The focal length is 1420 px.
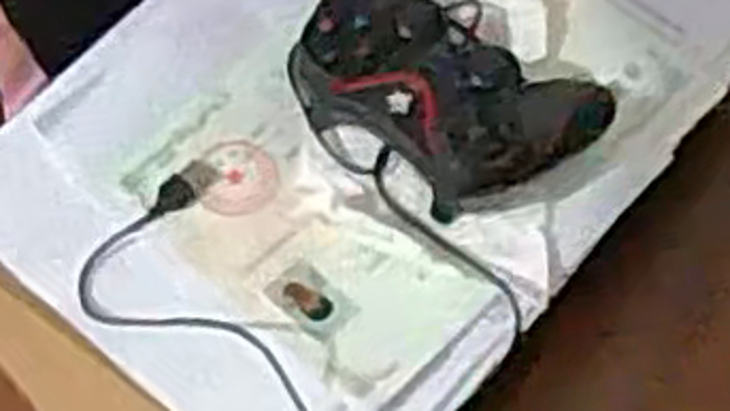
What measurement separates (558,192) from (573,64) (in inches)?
2.86

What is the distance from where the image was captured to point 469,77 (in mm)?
674

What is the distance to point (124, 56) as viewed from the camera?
725 millimetres

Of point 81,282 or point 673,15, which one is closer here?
point 81,282

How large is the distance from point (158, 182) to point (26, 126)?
0.239 feet

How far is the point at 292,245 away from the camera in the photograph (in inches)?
26.88

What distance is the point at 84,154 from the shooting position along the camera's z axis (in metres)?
0.70

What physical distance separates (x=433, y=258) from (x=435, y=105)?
7.2 cm

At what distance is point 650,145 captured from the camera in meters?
0.71

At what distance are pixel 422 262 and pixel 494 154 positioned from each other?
0.201ft

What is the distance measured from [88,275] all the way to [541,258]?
0.707 ft

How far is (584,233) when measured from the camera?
0.69 metres

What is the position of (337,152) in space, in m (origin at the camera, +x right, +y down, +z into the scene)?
(-0.014, -0.026, 0.703)

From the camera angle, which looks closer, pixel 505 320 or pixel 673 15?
pixel 505 320

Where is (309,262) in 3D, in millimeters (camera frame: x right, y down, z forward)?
(-26, 27, 679)

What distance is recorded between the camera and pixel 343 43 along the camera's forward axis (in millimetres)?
688

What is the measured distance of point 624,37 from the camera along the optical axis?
28.78 inches

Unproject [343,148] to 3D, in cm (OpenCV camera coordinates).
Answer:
(-1.1, -2.8, 70.4)

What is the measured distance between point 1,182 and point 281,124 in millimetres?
141

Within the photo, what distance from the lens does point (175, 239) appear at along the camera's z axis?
681 mm
